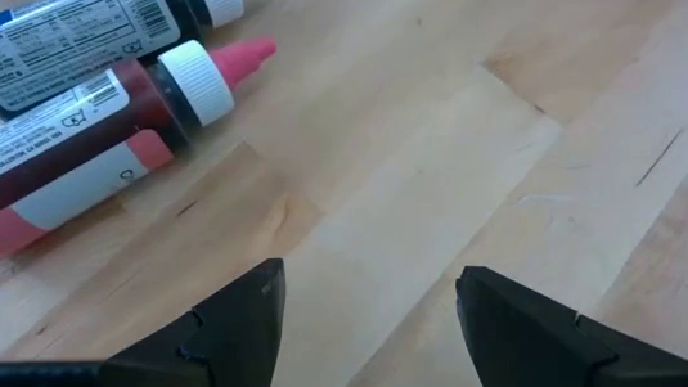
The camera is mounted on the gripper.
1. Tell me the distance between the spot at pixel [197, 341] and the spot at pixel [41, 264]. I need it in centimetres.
11.2cm
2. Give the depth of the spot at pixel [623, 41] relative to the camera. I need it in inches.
7.3in
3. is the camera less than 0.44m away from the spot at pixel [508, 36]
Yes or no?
Yes
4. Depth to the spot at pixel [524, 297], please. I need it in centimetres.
8.4cm
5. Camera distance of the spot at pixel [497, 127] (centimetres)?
16.7cm
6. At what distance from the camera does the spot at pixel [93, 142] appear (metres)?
0.123m
